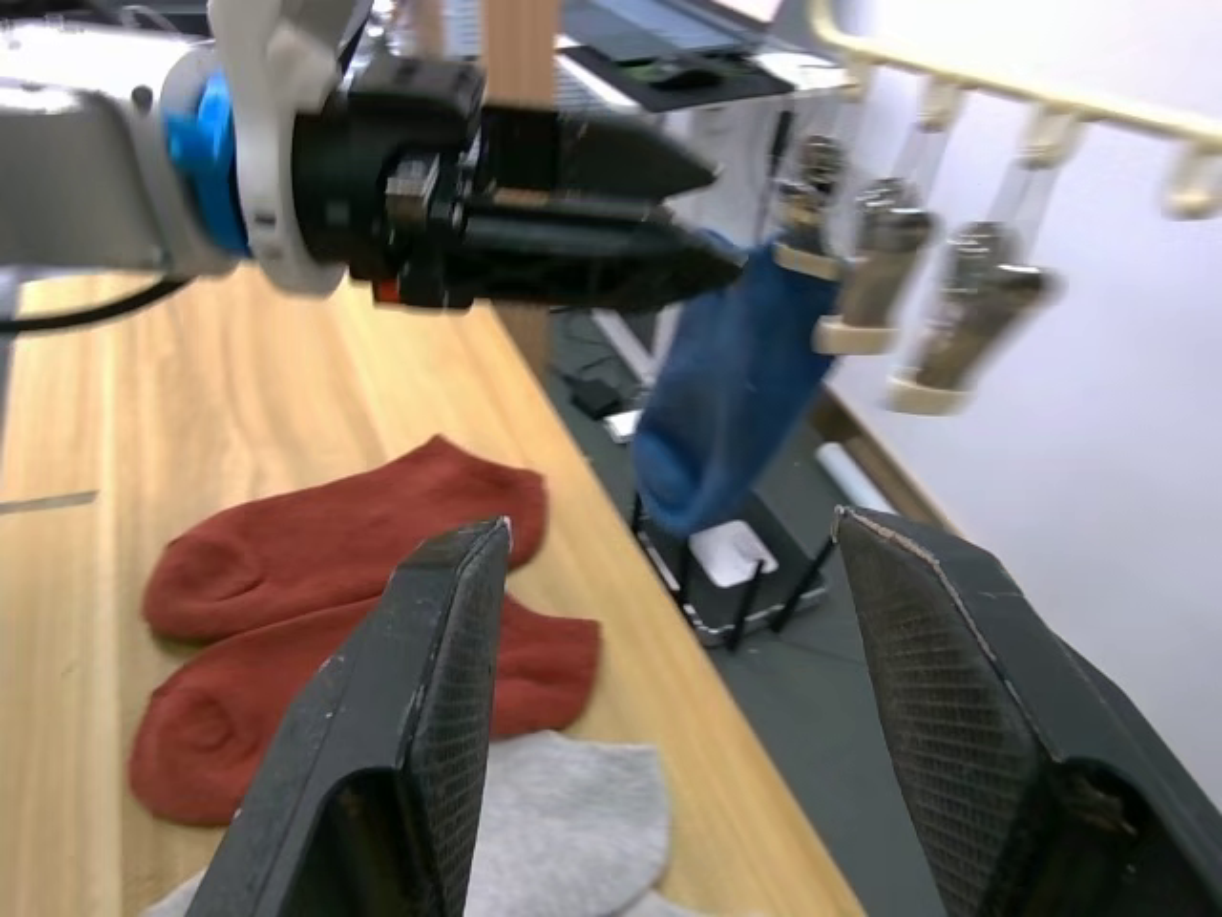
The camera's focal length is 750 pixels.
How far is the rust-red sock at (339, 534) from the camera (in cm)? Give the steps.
Physical span ≈ 19.2 cm
Endpoints: (150, 581), (543, 485)
Span in the image = √((543 − 150)² + (581 − 485)²) = 405 px
Distance = focal length × physical span ÷ span in the image = 750 × 19.2 ÷ 405 = 35.6 cm
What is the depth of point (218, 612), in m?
0.326
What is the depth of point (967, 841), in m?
0.069
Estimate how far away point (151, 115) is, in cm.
17.2
